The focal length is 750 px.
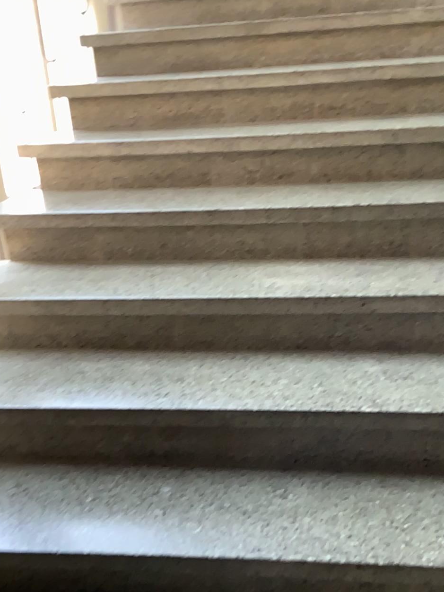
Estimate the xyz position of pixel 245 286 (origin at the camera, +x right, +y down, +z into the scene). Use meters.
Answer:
(0.06, -0.02, 1.84)

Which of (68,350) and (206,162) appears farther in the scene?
(206,162)

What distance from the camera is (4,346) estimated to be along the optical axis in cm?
188

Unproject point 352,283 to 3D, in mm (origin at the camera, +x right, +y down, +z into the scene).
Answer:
(311, -30, 1789)

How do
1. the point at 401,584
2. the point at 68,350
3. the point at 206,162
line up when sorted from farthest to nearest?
the point at 206,162
the point at 68,350
the point at 401,584

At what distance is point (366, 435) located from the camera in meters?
1.57

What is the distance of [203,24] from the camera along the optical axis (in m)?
2.81

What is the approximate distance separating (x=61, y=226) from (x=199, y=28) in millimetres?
1085

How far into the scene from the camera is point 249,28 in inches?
108

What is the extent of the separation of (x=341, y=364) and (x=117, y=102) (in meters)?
1.33

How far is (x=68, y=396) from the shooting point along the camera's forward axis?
5.50 feet

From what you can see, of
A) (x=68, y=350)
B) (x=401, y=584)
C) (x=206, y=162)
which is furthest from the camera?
(x=206, y=162)

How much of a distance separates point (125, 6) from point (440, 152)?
59.3 inches

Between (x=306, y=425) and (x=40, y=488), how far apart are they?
0.57m

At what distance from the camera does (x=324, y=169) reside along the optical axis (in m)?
2.11

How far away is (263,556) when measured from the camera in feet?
4.49

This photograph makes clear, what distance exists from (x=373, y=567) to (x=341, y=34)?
1.87 m

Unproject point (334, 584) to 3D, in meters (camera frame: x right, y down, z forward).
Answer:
(0.21, 0.54, 1.36)

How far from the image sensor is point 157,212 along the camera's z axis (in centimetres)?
213

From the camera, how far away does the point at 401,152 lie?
2149 millimetres

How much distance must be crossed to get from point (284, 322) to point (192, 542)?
1.96 ft
